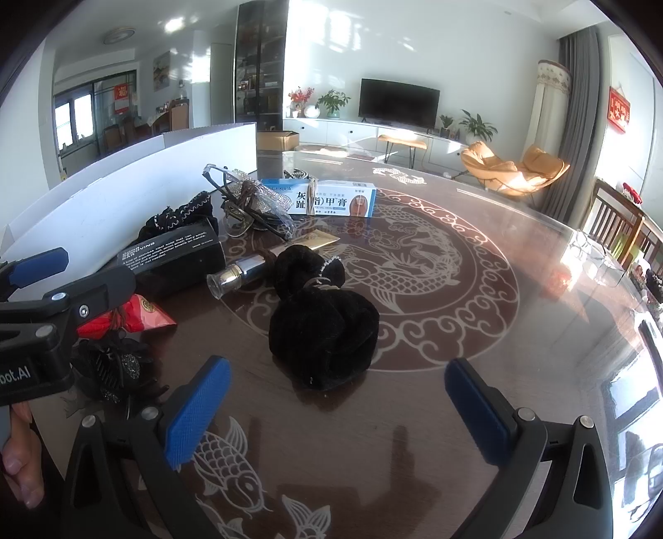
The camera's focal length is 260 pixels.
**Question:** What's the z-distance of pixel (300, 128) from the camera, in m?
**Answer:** Approximately 2.668 m.

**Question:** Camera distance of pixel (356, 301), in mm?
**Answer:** Approximately 163 mm.

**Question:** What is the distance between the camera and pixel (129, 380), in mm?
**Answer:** Approximately 111 mm.

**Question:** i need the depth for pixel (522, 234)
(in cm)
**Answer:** Approximately 34.2 cm.

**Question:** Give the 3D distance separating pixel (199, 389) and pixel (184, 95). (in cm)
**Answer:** Approximately 496.4 cm.

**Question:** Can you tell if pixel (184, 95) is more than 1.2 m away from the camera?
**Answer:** Yes.

